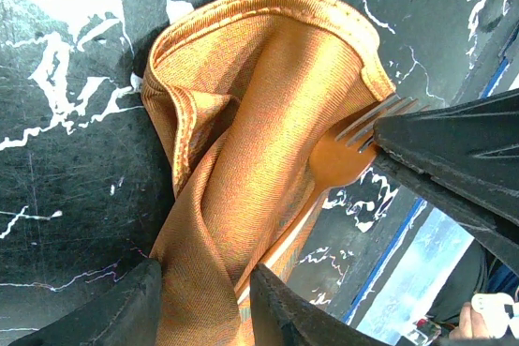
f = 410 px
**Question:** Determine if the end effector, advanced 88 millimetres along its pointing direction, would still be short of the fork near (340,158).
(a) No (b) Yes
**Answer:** (a)

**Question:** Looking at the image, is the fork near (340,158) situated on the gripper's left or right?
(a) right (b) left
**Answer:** (a)

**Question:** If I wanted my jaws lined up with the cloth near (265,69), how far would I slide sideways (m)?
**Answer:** right: 0.018 metres

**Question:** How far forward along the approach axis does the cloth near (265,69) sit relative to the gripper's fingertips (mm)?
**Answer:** 23 millimetres

